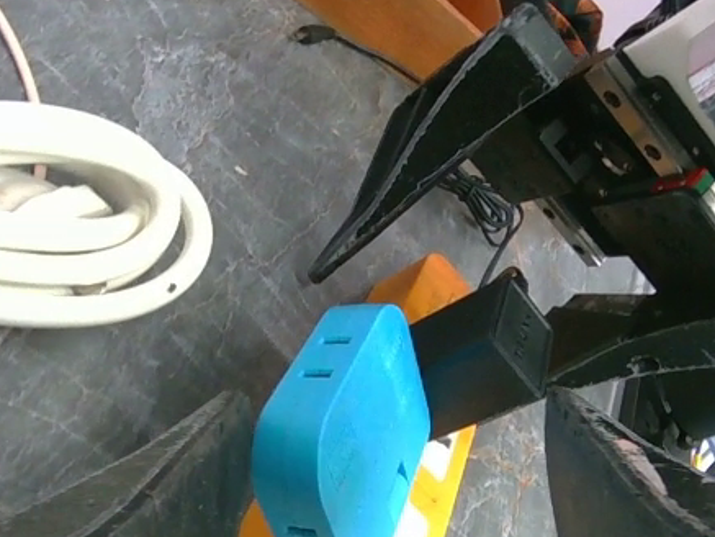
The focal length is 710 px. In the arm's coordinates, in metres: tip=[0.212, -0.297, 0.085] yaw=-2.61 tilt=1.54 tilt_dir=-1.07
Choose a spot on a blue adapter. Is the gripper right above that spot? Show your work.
Blue adapter: at (344, 426)
Where the gripper would land: (350, 429)
Error right in the image ≈ -0.002 m
Error up in the image ≈ 0.001 m
Image right, in the arm's axes = (cos(yaw), sin(yaw)) = (cos(-2.61), sin(-2.61)) = (-0.862, -0.507)
Image up, in the arm's axes = (-sin(yaw), cos(yaw)) = (0.507, -0.862)
Move = error right · image right + error up · image up = -0.002 · (-0.862, -0.507) + 0.001 · (0.507, -0.862) = (0.002, 0.000) m
Goal = tip + move = (0.212, -0.297) + (0.002, 0.000) = (0.214, -0.297) m
Distance to move = √(0.002² + 0.000²) = 0.002 m
Lined up (within 0.02 m)? 0.002 < 0.02, so yes
